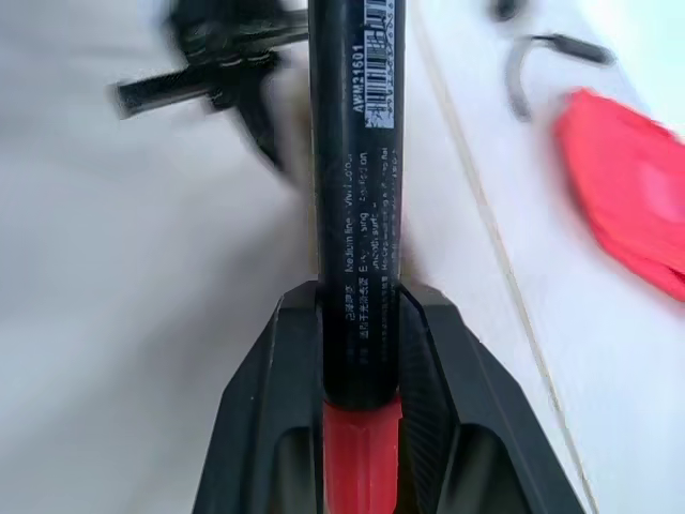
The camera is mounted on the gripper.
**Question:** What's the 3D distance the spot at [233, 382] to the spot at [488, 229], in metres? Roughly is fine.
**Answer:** About 0.33 m.

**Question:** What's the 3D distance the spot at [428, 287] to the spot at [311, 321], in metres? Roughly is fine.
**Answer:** About 0.03 m.

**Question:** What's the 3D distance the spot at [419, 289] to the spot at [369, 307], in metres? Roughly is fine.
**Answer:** About 0.01 m.

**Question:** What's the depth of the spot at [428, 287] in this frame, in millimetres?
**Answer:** About 89 mm.

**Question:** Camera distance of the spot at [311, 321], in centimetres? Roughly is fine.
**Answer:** About 7 cm.

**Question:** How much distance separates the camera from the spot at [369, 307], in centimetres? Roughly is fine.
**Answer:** About 9 cm.

